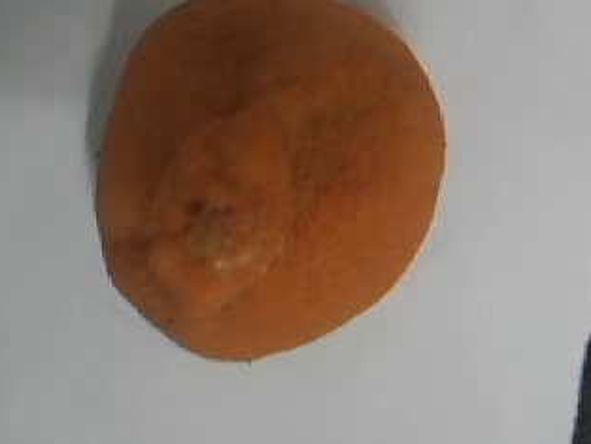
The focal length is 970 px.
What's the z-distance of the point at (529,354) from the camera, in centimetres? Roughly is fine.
Roughly 20 centimetres

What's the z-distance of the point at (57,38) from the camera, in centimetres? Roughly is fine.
Roughly 20 centimetres

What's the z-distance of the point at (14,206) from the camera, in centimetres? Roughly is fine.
Roughly 21 centimetres

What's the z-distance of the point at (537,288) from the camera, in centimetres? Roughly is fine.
Roughly 20 centimetres

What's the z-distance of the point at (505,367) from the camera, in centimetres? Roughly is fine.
Roughly 21 centimetres

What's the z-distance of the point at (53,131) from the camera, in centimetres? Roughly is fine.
Roughly 21 centimetres

